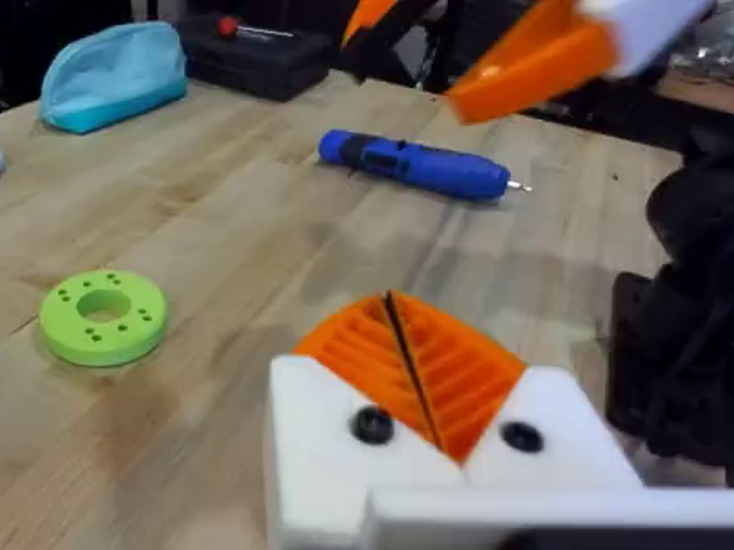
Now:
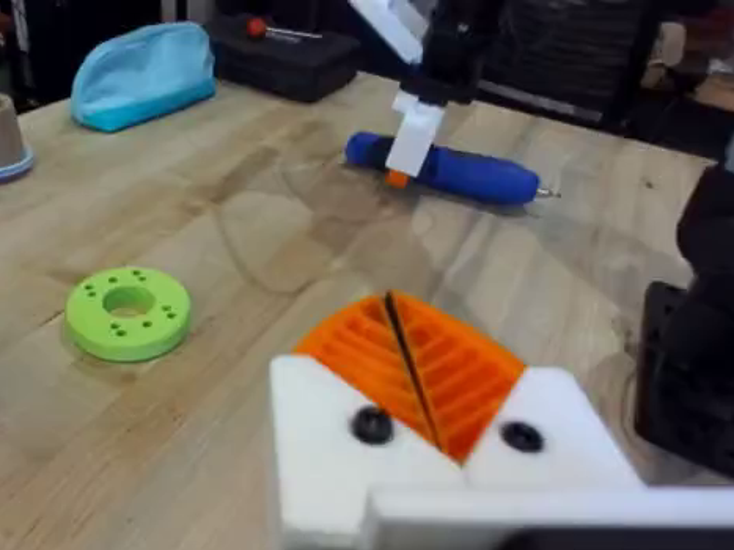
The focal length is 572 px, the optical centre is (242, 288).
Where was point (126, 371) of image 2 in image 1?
[102, 376]
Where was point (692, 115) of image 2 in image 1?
[655, 108]
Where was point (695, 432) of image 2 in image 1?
[664, 419]
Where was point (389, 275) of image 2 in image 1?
[365, 273]
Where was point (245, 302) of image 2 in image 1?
[222, 303]
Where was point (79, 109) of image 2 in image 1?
[49, 110]
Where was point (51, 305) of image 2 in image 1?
[24, 311]
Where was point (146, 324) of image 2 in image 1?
[122, 328]
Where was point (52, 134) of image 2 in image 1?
[22, 136]
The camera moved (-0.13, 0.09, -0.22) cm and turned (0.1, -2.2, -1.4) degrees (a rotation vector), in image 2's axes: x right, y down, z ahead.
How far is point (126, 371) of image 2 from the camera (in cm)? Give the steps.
Match in image 1: (102, 376)
Lens distortion: small
Corrected for the turn = (102, 376) rotated by (-0.1, 2.2, 1.4) degrees = (123, 373)
Parallax in x = 123 − 126 = -3 px, too small to triangulate
Depth ≈ 38.5 cm
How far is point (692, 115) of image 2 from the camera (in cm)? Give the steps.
Match in image 1: (655, 108)
Lens distortion: small
Corrected for the turn = (655, 108) rotated by (-0.1, 2.2, 1.4) degrees = (694, 115)
Parallax in x = 694 − 692 = 2 px, too small to triangulate
Depth ≈ 155.1 cm
